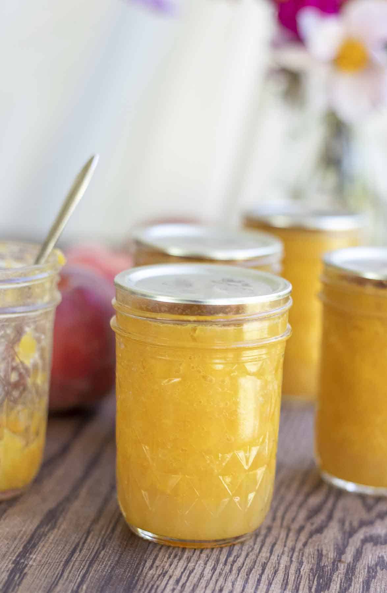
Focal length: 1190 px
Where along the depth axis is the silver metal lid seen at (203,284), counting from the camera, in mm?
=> 459 millimeters from the camera.
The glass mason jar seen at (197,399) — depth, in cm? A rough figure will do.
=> 43 centimeters from the camera.
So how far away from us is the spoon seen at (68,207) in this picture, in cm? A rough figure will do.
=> Depth: 49 centimeters.
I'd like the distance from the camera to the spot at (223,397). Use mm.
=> 437 millimeters, roughly.
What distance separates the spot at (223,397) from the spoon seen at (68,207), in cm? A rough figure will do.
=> The distance is about 11 centimeters.
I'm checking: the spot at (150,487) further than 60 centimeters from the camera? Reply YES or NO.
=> NO
